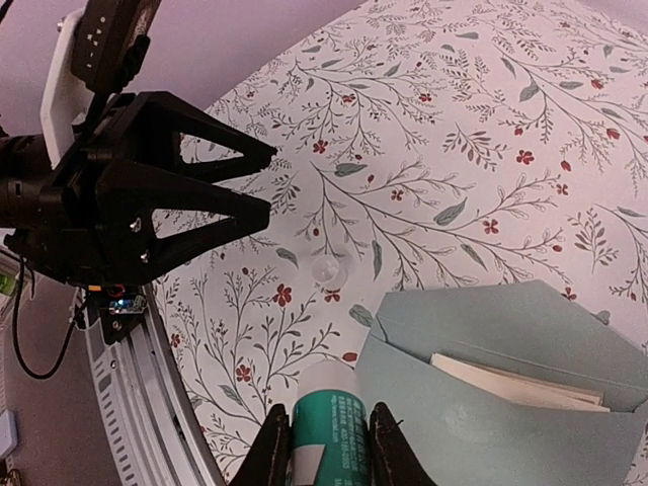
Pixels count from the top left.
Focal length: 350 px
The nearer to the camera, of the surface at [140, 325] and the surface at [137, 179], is the surface at [137, 179].
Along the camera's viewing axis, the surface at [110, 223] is 13 cm out.
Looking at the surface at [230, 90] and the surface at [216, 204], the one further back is the surface at [230, 90].
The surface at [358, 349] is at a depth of 25 cm.
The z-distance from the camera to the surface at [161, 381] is 30 cm.
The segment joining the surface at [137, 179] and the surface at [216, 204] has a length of 4 cm.
